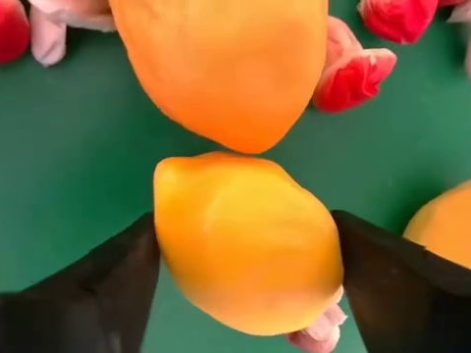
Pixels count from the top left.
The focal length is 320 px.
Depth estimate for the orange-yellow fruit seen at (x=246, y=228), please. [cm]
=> 8 cm, roughly.
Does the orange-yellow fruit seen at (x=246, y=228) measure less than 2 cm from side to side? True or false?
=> false
